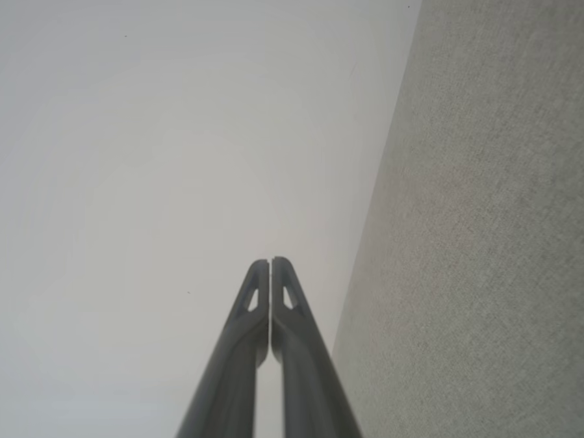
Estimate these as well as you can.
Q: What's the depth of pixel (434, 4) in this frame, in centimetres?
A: Depth: 29.6 centimetres.
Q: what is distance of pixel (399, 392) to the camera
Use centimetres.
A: Roughly 33.6 centimetres from the viewpoint.
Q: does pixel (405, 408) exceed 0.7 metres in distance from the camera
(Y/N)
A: N.
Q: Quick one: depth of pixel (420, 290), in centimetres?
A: 29.9 centimetres.
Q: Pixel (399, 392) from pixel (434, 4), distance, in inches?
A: About 14.8 inches apart.
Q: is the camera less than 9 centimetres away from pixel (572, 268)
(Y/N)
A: N.
